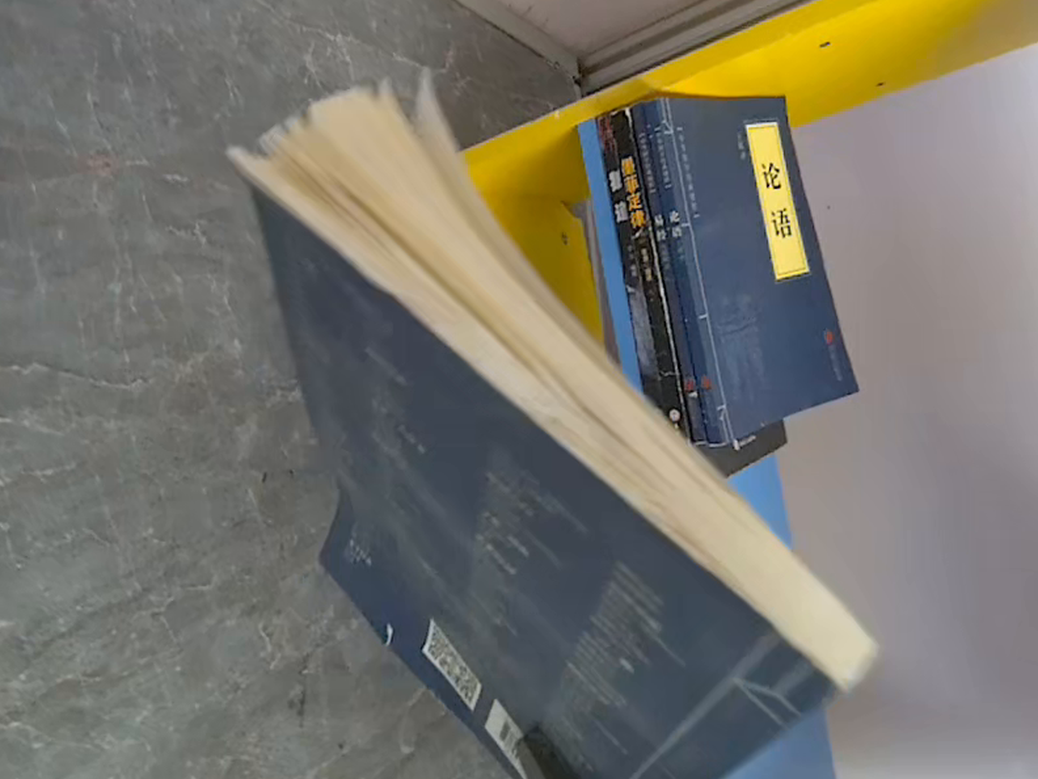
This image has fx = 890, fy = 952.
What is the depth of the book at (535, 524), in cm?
15.0
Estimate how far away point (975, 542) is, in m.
0.65
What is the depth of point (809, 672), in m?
0.12
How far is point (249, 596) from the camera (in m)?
0.46
